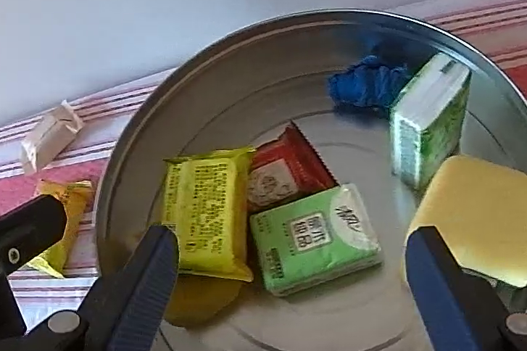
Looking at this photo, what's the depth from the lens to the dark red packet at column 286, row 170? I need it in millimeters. 263
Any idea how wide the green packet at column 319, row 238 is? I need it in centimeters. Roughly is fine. 6
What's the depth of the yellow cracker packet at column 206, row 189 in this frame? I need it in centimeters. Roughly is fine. 24
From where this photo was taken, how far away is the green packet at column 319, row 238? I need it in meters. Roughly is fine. 0.23
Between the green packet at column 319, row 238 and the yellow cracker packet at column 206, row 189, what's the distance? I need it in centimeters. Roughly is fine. 7
